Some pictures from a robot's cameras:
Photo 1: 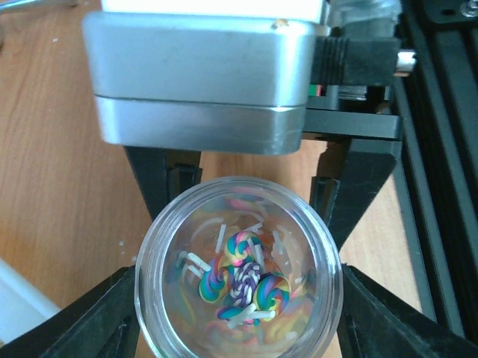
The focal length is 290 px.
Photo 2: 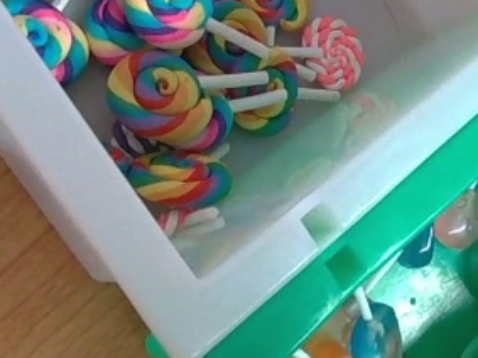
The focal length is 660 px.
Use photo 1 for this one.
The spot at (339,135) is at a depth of 11.0 cm.
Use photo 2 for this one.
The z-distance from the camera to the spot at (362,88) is 22.1 cm.
